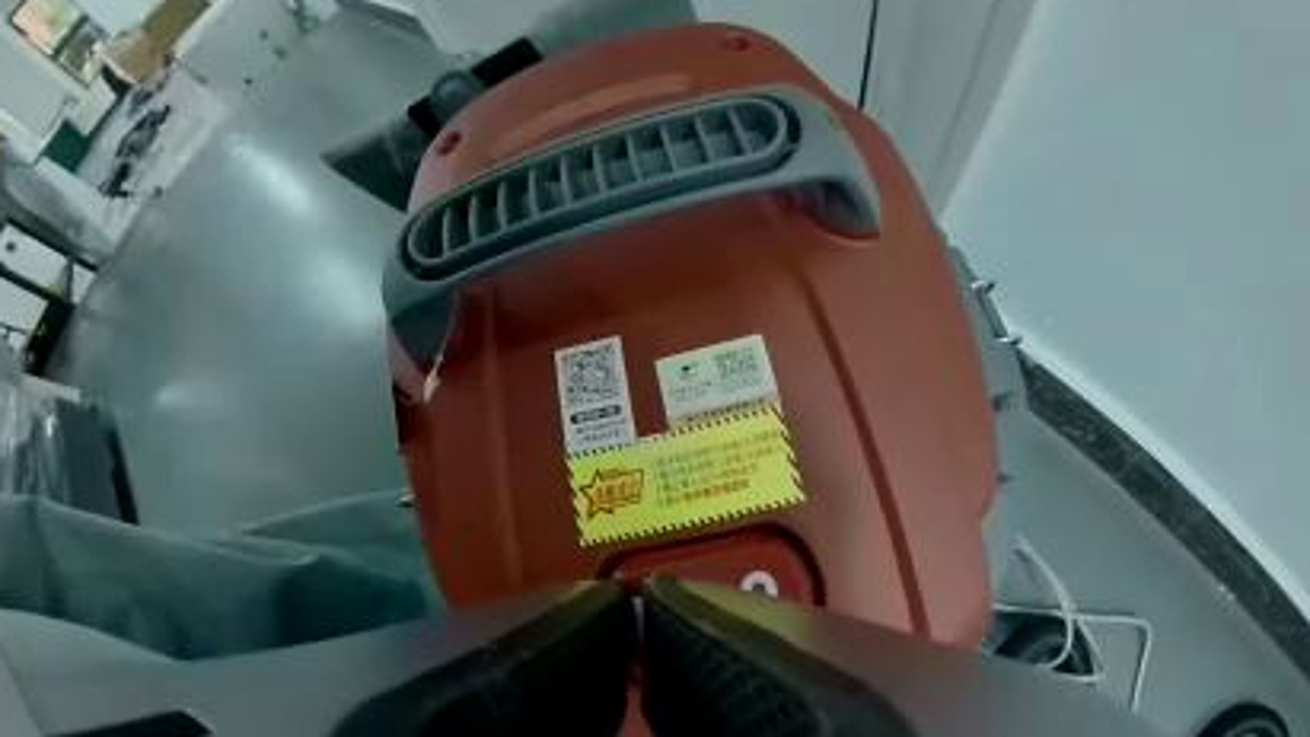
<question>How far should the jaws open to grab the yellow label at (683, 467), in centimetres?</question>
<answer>~2.4 centimetres</answer>
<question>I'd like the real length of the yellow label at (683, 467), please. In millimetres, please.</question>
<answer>~60 millimetres</answer>
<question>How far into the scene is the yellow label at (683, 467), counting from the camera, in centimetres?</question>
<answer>~12.4 centimetres</answer>
